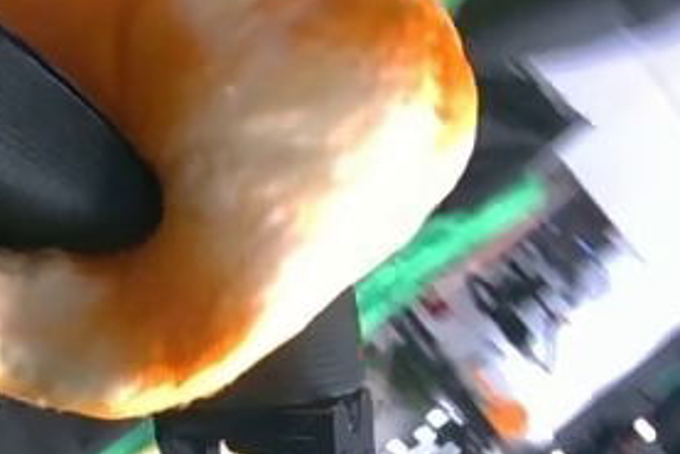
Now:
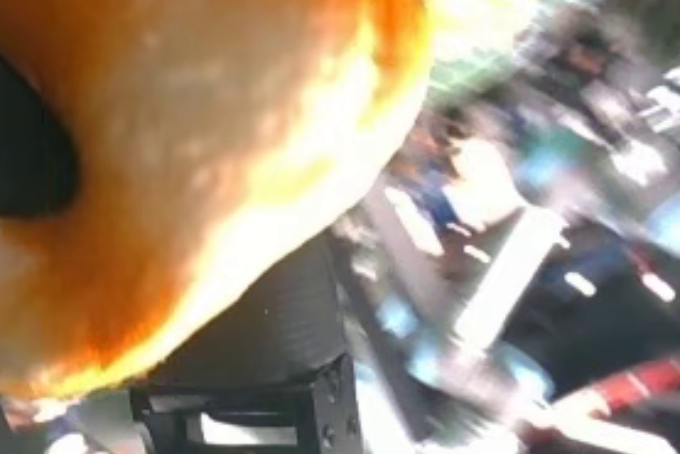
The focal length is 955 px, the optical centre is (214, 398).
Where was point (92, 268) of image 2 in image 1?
moved
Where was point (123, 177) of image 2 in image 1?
moved
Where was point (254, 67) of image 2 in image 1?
moved
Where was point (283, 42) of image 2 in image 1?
moved
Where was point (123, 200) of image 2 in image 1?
moved
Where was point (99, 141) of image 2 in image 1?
moved
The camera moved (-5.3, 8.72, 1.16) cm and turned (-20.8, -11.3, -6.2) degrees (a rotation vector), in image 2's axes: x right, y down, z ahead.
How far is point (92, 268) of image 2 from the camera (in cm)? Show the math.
In image 1: it moved, so can't triangulate
Estimated depth ≈ 9.3 cm
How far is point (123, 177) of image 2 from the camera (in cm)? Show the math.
In image 1: it moved, so can't triangulate
Estimated depth ≈ 9.2 cm
